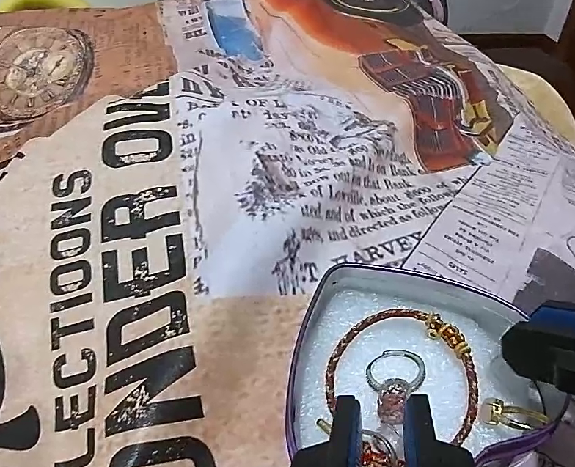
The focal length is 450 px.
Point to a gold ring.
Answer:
(513, 411)

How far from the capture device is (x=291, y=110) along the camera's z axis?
27.8 centimetres

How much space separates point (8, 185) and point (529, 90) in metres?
0.476

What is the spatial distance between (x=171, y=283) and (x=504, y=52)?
6.659 feet

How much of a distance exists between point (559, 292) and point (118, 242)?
213 mm

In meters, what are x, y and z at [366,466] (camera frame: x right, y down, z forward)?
(0.023, 0.073, 0.127)

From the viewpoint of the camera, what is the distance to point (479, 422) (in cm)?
12.8

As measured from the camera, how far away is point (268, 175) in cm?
22.7

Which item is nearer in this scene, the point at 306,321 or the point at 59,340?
the point at 306,321

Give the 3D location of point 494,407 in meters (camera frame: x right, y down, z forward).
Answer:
(0.068, 0.058, 0.131)

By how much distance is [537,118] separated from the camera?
36.0 cm

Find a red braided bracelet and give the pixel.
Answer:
[385,317]

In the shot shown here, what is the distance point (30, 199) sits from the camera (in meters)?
0.216

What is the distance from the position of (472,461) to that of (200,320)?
0.379 ft

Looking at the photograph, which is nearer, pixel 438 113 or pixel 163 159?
pixel 163 159

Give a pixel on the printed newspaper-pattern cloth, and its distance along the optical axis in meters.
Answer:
[92,265], 0.200 meters

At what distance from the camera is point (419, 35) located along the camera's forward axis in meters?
0.495

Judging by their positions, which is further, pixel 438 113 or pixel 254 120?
pixel 438 113

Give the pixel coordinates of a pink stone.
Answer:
[392,407]

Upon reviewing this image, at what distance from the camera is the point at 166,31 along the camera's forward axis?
53.4 cm

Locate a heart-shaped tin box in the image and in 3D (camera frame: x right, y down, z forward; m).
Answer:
(315, 358), at (0.009, 0.043, 0.152)

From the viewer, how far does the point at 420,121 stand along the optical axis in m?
0.297
